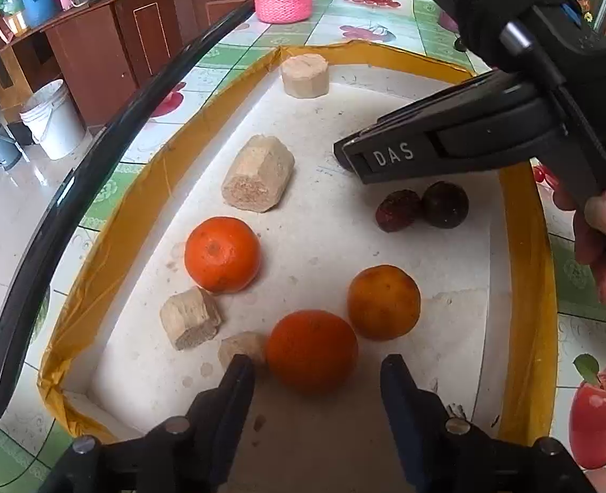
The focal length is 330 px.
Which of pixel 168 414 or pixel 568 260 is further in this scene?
pixel 568 260

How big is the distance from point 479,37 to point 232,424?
127mm

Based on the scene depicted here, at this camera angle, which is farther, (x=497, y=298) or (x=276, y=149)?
(x=276, y=149)

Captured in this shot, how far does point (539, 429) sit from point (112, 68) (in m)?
1.591

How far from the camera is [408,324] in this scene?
12.7cm

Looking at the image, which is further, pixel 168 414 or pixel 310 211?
pixel 310 211

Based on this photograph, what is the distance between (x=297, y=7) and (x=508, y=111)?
394 mm

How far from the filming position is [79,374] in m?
0.116

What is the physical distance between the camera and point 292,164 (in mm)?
182

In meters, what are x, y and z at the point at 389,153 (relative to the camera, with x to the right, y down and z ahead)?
(0.027, -0.030, 0.100)

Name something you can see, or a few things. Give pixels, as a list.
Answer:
- white bucket (53, 119)

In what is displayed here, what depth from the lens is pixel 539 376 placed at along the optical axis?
0.283ft

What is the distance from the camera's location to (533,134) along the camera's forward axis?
0.062m

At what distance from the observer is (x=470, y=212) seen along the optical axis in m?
0.181

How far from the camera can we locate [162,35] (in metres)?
1.074

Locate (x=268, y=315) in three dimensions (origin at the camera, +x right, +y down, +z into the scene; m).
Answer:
(-0.016, 0.032, 0.148)

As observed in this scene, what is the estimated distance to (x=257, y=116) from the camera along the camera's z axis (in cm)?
23.0

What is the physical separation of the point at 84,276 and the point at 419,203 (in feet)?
0.557
